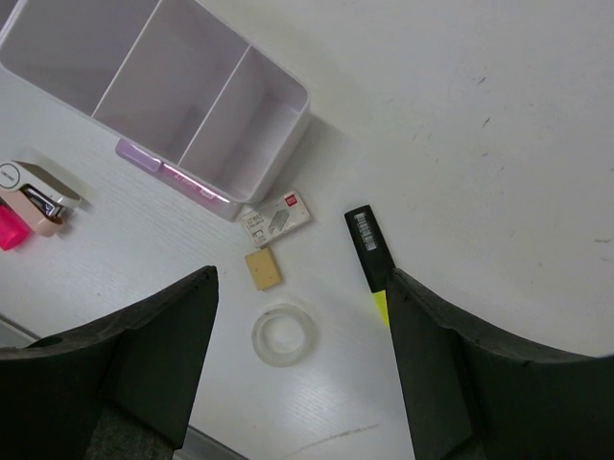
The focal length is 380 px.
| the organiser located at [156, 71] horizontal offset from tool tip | 0.100 m left |
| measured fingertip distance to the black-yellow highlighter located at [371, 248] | 0.179 m |
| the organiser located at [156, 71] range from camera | 0.247 m |
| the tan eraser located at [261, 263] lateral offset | 0.041 m left |
